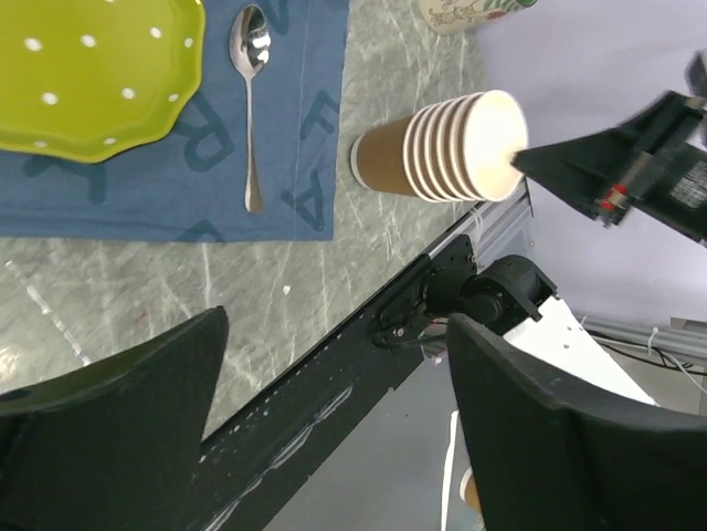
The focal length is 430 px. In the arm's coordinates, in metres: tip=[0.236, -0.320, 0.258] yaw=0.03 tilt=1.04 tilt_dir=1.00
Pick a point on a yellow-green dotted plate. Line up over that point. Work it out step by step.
Yellow-green dotted plate: at (99, 74)
Going straight down, the gripper lands at: (123, 268)
Offset right in the image ≈ -0.015 m
Offset up in the image ≈ 0.136 m
Image right, in the arm's axes = (cos(yaw), sin(yaw)) = (cos(0.03), sin(0.03)) = (1.000, 0.030)
Image up, in the arm's axes = (-sin(yaw), cos(yaw)) = (-0.030, 1.000)
Move = offset right * image right + offset up * image up = -0.015 * (1.000, 0.030) + 0.136 * (-0.030, 1.000) = (-0.019, 0.136) m
Goal = tip + move = (0.236, -0.320) + (-0.019, 0.136) = (0.217, -0.184) m
Length of the move = sqrt((-0.019)^2 + 0.136^2) = 0.137 m
Lined up before moving (within 0.02 m)? 0.137 >= 0.02, so no
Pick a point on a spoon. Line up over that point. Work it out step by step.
Spoon: at (249, 44)
Going straight down, the gripper lands at: (123, 268)
Offset right in the image ≈ 0.095 m
Offset up in the image ≈ 0.183 m
Image right, in the arm's axes = (cos(yaw), sin(yaw)) = (cos(0.03), sin(0.03)) = (1.000, 0.030)
Image up, in the arm's axes = (-sin(yaw), cos(yaw)) = (-0.030, 1.000)
Move = offset right * image right + offset up * image up = 0.095 * (1.000, 0.030) + 0.183 * (-0.030, 1.000) = (0.090, 0.186) m
Goal = tip + move = (0.236, -0.320) + (0.090, 0.186) = (0.326, -0.134) m
Length of the move = sqrt(0.090^2 + 0.186^2) = 0.207 m
Lined up before moving (within 0.02 m)? 0.207 >= 0.02, so no
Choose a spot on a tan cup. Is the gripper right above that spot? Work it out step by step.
Tan cup: at (377, 152)
Going straight down, the gripper lands at: (123, 268)
Offset right in the image ≈ 0.212 m
Offset up in the image ≈ 0.105 m
Image right, in the arm's axes = (cos(yaw), sin(yaw)) = (cos(0.03), sin(0.03)) = (1.000, 0.030)
Image up, in the arm's axes = (-sin(yaw), cos(yaw)) = (-0.030, 1.000)
Move = offset right * image right + offset up * image up = 0.212 * (1.000, 0.030) + 0.105 * (-0.030, 1.000) = (0.209, 0.111) m
Goal = tip + move = (0.236, -0.320) + (0.209, 0.111) = (0.445, -0.209) m
Length of the move = sqrt(0.209^2 + 0.111^2) = 0.237 m
Lined up (within 0.02 m)? 0.237 >= 0.02, so no
